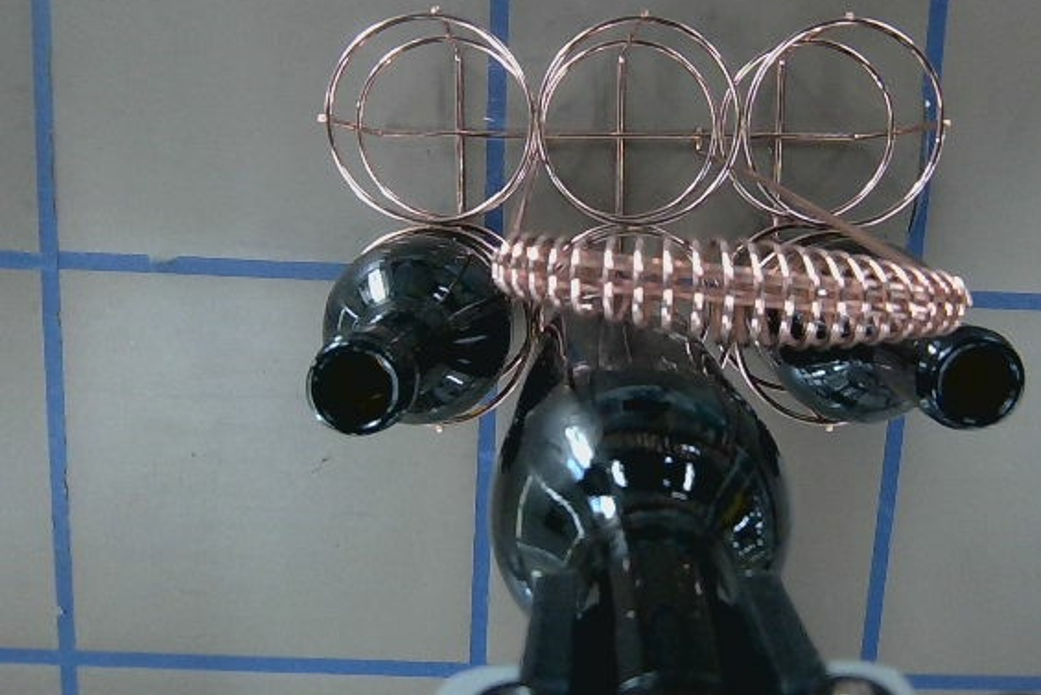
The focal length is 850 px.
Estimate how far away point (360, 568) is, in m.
0.504
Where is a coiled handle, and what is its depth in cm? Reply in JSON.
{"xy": [737, 284], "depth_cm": 15.5}
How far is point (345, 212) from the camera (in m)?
0.472
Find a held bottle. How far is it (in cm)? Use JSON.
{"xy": [636, 496], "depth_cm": 17.4}
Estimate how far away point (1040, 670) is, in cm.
52.9
